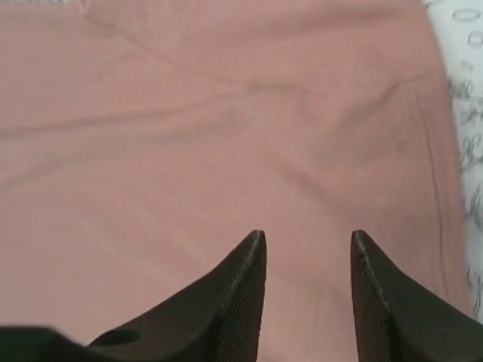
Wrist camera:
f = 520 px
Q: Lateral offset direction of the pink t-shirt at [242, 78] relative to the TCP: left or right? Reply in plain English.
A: From the hand's current position, the pink t-shirt at [242, 78] is to the left.
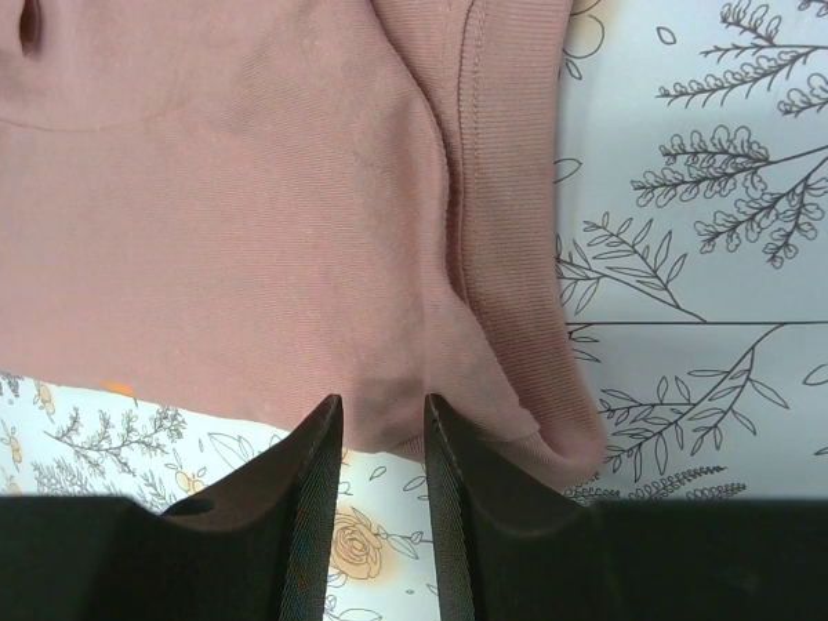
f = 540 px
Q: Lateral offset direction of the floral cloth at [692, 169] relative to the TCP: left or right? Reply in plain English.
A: From the hand's current position, the floral cloth at [692, 169] is to the right.
